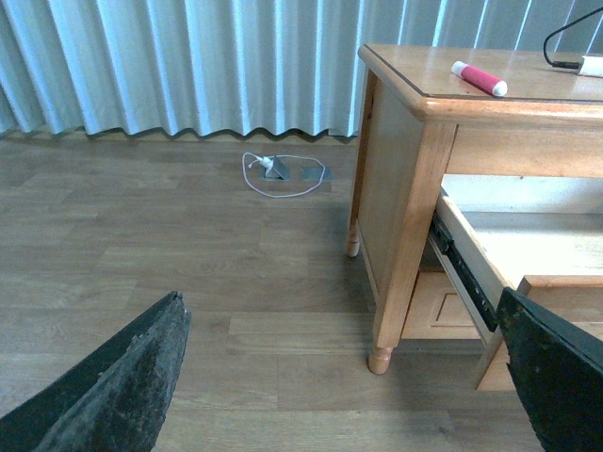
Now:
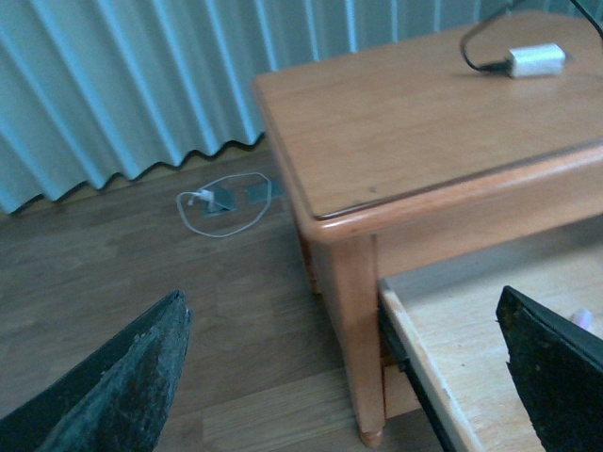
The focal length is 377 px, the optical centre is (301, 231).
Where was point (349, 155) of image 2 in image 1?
[447, 80]
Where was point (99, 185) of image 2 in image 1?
[172, 133]
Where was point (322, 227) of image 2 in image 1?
[427, 102]
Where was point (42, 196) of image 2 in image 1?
[121, 129]
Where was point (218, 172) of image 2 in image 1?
[278, 150]
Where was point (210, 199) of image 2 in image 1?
[269, 166]
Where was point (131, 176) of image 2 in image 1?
[202, 133]
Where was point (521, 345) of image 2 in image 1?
on the gripper
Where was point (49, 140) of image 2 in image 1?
[146, 80]
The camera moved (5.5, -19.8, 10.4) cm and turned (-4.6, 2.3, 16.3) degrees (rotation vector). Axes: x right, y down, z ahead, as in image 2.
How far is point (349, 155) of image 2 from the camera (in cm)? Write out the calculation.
Same point in image 1: (447, 80)
Lens distortion: small
With the camera's turn undone = (447, 80) rotated by (4.6, -2.3, -16.3) degrees = (382, 12)
Disparity in y = 12 - 155 = -143 px
Pixels from centre = 12 - 231 = -219 px
Depth = (focal length * move down - pixels from centre * move ahead) / disparity = (377 * (-19.8) - (-219) * 10.4) / (-143) = (-7464.6 - (-2277.6)) / (-143) = -5187 / (-143) = 36.3 cm
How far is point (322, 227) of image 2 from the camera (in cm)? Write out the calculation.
Same point in image 1: (427, 102)
Lens distortion: small
With the camera's turn undone = (427, 102) rotated by (4.6, -2.3, -16.3) degrees = (368, 40)
Disparity in y = 40 - 227 = -187 px
Pixels from centre = 40 - 231 = -191 px
Depth = (focal length * move down - pixels from centre * move ahead) / disparity = (377 * (-19.8) - (-191) * 10.4) / (-187) = (-7464.6 - (-1986.4)) / (-187) = -5478.2 / (-187) = 29.3 cm
